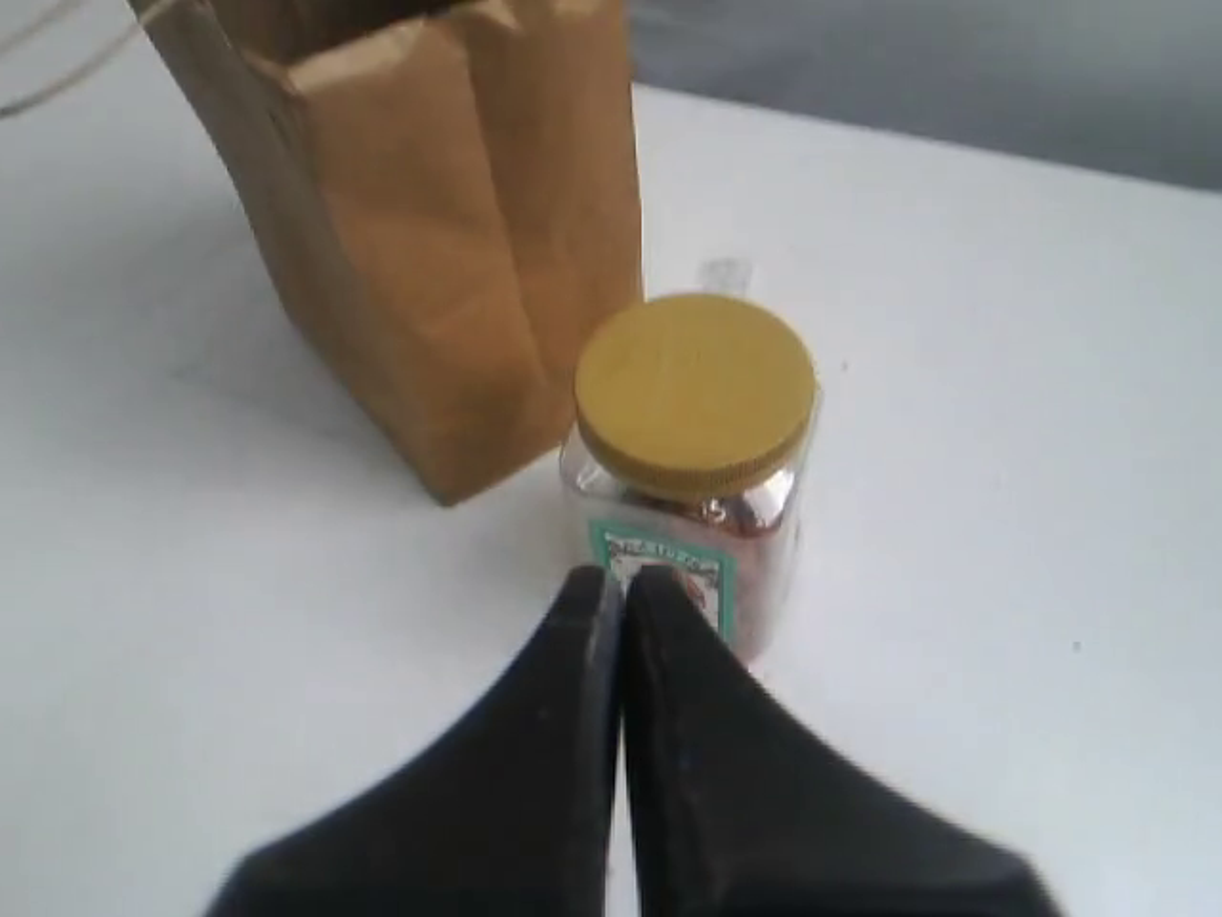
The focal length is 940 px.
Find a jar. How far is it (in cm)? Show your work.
Position in the image: (697, 386)
Opposite edges: (564, 448), (799, 489)
Size in pixels = sqrt((799 - 564)^2 + (489 - 448)^2) = 239 px
True size: about 9.4 cm
Depth = focal length * true size / size in pixels = 940 * 9.4 / 239 = 37.0 cm
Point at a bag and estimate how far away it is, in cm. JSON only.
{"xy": [430, 157], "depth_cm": 37.1}
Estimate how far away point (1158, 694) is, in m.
0.435
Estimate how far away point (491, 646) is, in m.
0.473
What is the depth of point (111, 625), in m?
0.498
